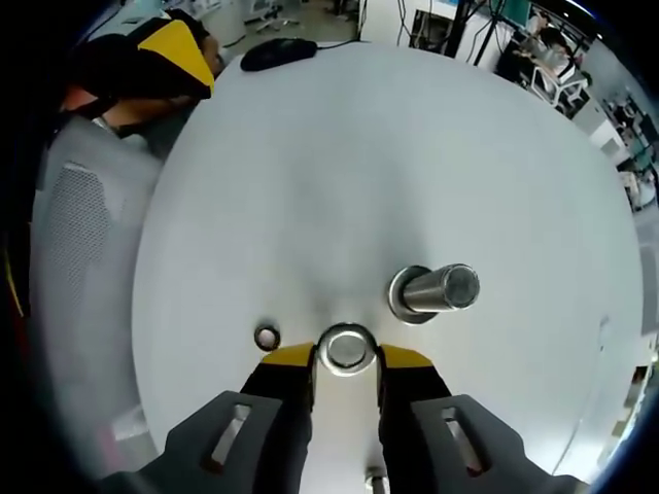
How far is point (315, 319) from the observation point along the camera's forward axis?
5.23 inches

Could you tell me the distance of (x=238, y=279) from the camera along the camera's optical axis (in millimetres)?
141

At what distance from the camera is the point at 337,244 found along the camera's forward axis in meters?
0.14

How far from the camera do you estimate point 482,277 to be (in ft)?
0.45

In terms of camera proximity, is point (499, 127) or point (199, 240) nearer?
point (199, 240)

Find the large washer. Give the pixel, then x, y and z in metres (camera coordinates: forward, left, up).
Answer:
[346, 348], at (0.124, -0.006, -0.059)

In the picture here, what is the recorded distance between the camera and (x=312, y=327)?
0.13 meters

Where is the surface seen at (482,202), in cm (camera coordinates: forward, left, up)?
(15.0, -12.1, 4.1)

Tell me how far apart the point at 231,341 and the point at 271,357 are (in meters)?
0.07

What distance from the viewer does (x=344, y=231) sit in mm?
147

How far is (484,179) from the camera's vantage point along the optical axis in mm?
156

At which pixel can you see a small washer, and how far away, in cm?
[267,337], 13.0 cm

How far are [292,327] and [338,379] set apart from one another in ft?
0.15

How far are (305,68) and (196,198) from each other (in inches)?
8.21

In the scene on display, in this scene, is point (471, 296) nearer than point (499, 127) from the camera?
Yes

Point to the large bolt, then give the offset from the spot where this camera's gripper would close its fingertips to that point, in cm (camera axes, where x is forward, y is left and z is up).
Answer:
(432, 289), offset (-4.3, -3.5, 4.6)

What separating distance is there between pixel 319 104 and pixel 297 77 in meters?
0.07

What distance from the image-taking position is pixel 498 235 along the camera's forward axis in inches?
5.63

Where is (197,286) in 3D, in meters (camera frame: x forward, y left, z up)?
(0.140, 0.106, -0.027)

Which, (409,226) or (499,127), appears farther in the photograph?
(499,127)
